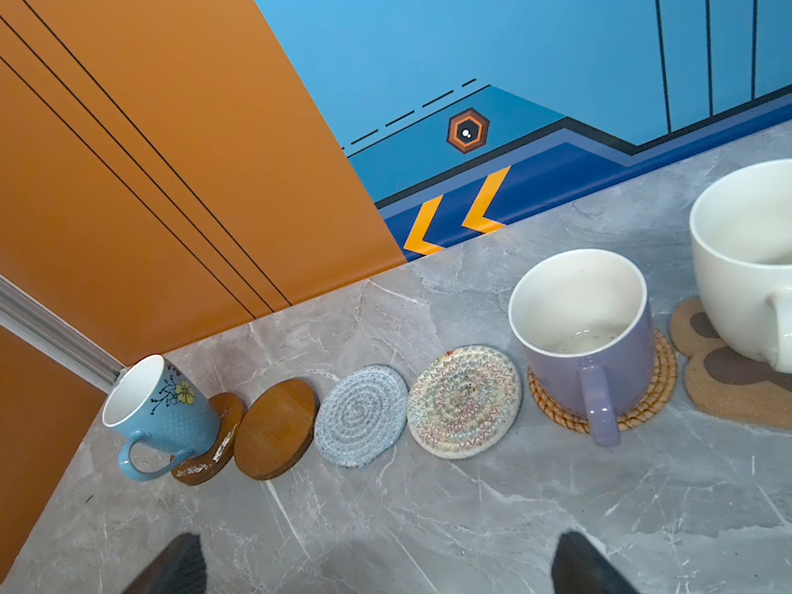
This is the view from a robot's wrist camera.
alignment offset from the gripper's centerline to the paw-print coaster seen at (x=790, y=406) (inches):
10.0 right, then 3.4 down
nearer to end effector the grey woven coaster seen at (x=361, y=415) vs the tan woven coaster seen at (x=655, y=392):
tan woven coaster
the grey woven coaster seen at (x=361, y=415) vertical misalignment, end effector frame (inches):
8.0 down
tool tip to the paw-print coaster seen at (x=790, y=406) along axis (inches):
5.9
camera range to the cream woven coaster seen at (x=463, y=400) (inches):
15.4
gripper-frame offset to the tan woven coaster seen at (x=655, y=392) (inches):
7.8 right, then 4.3 down, then 7.6 forward
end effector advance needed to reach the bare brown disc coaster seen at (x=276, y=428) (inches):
12.3
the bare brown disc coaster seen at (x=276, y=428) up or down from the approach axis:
down
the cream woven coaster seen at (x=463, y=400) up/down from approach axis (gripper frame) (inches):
6.3 down
